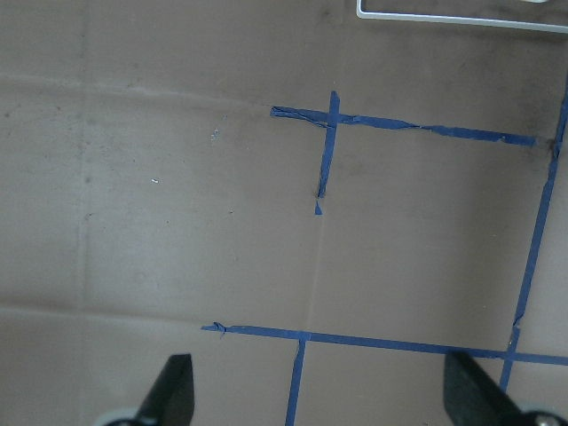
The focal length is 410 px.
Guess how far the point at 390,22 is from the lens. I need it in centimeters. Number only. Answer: 40.9
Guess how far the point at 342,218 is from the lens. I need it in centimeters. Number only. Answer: 44.3
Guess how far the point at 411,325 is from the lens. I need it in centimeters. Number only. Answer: 46.6
